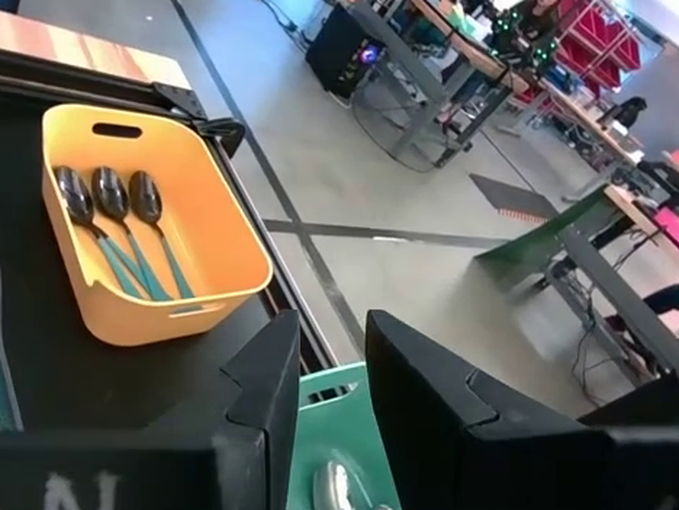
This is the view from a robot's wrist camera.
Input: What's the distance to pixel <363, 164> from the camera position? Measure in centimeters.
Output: About 295.4 centimeters from the camera.
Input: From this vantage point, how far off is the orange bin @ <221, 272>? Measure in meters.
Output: That's 0.422 meters.
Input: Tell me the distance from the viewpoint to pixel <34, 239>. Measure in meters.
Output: Estimated at 0.362 meters.
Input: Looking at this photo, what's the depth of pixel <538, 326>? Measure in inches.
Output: Approximately 112.3 inches.
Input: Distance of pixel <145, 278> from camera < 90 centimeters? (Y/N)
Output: Y.
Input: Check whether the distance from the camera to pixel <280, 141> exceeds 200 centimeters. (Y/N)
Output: Y.
